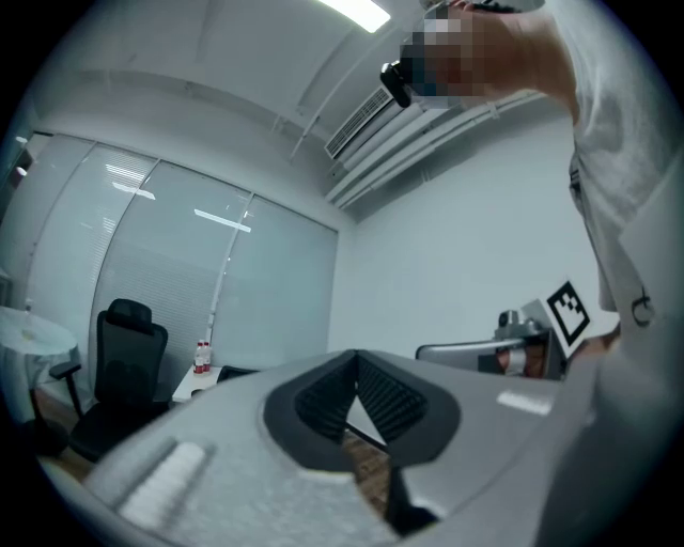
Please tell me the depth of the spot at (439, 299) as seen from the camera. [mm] 1202mm
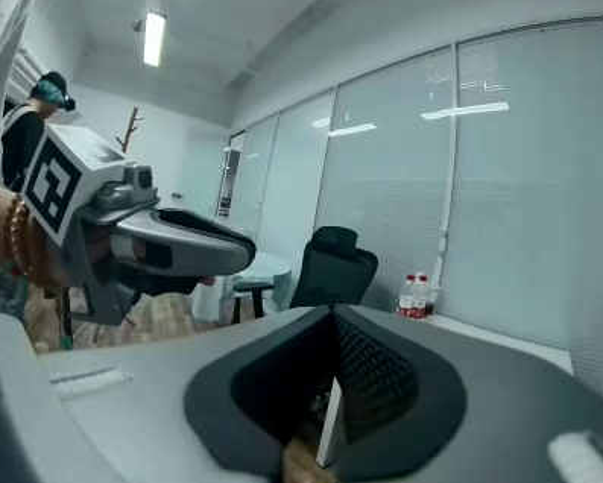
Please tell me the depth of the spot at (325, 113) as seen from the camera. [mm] 2116mm
